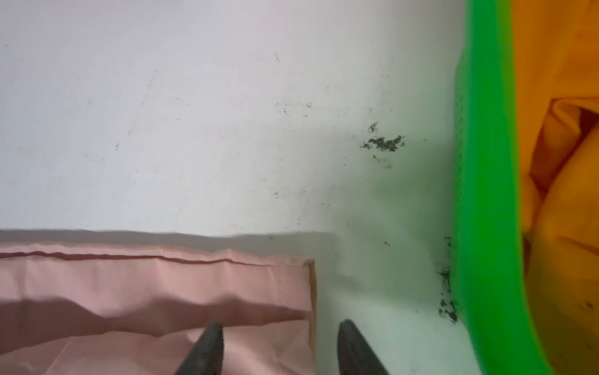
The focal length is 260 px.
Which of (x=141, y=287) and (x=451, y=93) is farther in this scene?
(x=451, y=93)

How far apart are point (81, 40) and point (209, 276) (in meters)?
0.26

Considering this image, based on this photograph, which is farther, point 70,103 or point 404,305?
point 70,103

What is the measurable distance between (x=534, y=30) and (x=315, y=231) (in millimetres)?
149

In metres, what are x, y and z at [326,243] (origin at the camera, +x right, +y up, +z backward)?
(0.017, -0.035, -0.180)

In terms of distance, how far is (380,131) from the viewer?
0.661 ft

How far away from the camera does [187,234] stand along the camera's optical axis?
0.605ft

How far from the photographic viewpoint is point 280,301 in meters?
0.16

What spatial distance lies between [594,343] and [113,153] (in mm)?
296

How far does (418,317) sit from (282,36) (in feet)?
0.74

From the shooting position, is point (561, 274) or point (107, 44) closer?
point (561, 274)

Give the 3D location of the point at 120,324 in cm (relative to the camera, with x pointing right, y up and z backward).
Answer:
(-11.3, -8.1, -16.0)

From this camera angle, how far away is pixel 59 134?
0.21m

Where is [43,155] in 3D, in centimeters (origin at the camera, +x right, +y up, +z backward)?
(-21.9, 2.5, -20.9)

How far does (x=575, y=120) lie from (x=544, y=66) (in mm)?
42

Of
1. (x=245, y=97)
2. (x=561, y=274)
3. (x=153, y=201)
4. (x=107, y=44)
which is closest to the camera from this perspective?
(x=561, y=274)

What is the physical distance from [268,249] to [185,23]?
217 mm

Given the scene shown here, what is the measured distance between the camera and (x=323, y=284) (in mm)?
173

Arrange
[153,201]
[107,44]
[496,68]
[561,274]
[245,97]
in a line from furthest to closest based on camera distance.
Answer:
[107,44]
[245,97]
[153,201]
[561,274]
[496,68]

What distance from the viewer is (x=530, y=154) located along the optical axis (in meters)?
0.15

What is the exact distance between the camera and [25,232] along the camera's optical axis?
0.19 metres

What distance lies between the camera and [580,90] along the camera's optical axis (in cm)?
15.1

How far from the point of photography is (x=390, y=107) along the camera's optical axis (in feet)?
0.68
